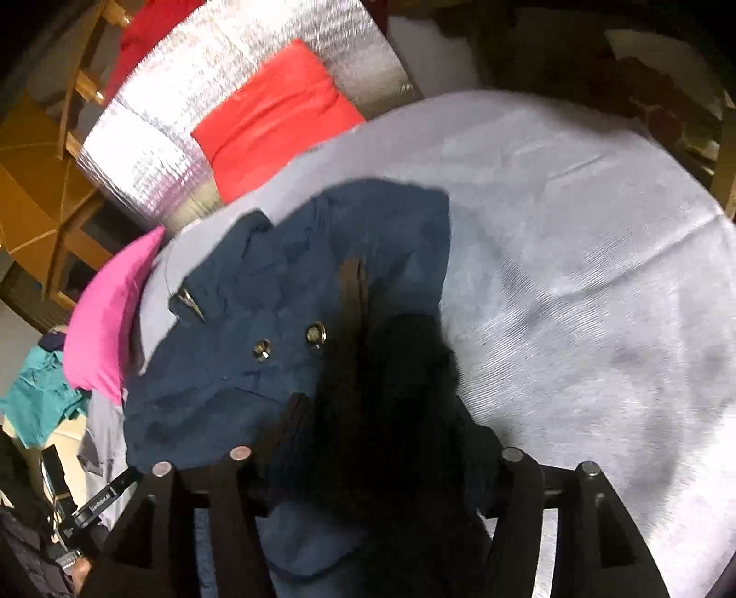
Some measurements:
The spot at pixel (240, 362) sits 0.163 meters from the camera.
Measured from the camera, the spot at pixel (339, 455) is 0.110 meters away.
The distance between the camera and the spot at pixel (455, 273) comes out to 0.182 meters.
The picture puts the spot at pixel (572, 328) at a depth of 0.124 meters.
